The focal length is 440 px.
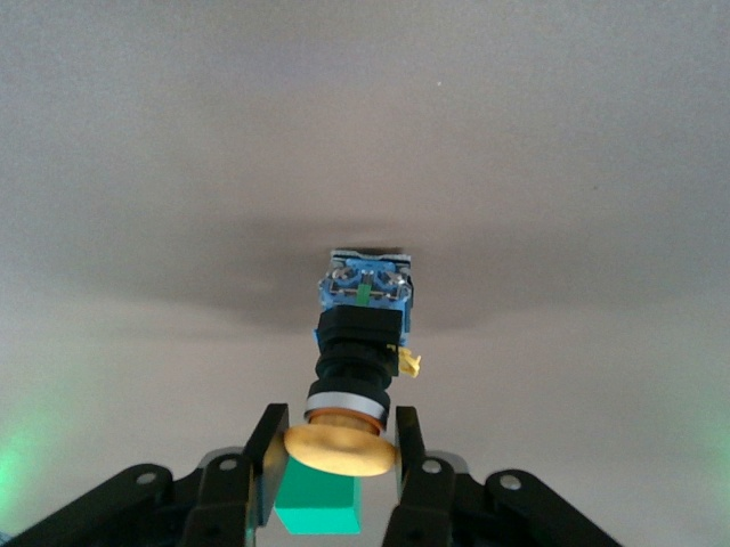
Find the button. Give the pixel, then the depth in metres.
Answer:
(356, 365), 0.152 metres

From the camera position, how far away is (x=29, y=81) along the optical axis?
5.38 inches

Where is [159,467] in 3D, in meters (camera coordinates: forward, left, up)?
(0.113, 0.054, -0.049)

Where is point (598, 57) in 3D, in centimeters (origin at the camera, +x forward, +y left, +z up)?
(12.9, -6.8, 6.5)

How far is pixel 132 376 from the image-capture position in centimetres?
25.1

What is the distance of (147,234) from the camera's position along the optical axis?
7.03 inches

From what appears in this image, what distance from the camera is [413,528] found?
0.283 ft

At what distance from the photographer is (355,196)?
0.165 meters

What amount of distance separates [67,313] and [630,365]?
290 mm

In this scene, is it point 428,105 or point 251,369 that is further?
point 251,369

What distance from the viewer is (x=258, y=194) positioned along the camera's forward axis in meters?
0.164

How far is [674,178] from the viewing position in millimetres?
156

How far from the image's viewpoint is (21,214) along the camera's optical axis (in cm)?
17.3

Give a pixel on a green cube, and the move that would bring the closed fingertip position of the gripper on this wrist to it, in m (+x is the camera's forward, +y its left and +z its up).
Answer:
(321,508), offset (0.095, 0.018, -0.074)

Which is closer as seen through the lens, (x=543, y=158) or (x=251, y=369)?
(x=543, y=158)

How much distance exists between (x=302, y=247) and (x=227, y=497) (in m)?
0.104

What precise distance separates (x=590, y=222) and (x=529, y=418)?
0.504ft

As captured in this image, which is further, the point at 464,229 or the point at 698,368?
the point at 698,368

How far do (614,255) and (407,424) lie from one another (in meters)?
0.113
